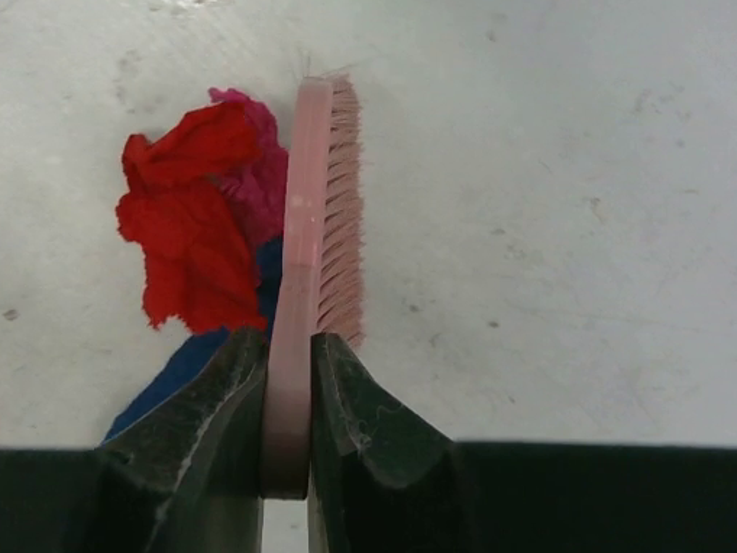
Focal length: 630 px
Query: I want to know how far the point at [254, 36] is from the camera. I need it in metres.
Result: 0.251
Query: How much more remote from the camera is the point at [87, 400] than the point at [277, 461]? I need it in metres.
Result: 0.165
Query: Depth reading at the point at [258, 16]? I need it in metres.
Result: 0.249
